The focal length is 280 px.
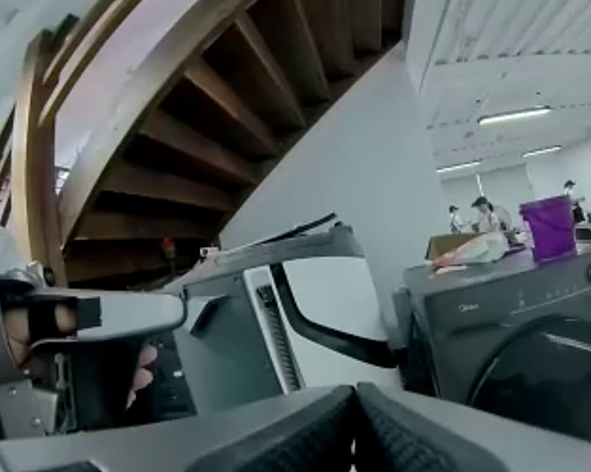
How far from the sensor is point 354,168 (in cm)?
204.2

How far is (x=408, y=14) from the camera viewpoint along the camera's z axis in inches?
62.05

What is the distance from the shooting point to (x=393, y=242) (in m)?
1.993

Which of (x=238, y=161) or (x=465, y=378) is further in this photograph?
(x=238, y=161)

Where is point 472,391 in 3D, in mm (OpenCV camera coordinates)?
(425, 392, 560)

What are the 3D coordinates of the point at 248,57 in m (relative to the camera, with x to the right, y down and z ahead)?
(-0.244, -0.813, 1.240)

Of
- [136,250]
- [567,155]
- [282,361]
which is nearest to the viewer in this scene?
[282,361]

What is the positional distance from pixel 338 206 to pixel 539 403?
67.77 inches

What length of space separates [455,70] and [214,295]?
3011 mm

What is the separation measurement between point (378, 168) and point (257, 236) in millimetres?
1024

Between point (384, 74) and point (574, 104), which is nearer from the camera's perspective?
point (384, 74)

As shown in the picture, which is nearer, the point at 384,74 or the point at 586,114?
the point at 384,74

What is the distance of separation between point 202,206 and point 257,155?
53.1 centimetres

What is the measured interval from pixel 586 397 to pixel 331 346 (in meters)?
0.754

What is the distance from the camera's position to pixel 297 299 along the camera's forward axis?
31.63 inches

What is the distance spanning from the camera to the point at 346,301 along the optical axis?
0.820m

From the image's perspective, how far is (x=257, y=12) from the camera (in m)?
1.164

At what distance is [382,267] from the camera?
200.3 centimetres

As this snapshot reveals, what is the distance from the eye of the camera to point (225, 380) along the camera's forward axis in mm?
808

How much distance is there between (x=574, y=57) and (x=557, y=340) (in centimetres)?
353.3

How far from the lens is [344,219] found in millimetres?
2053

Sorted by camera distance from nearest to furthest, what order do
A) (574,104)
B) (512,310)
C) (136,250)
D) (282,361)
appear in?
(512,310), (282,361), (136,250), (574,104)

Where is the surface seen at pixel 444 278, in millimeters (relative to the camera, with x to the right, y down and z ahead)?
(424, 121, 740)
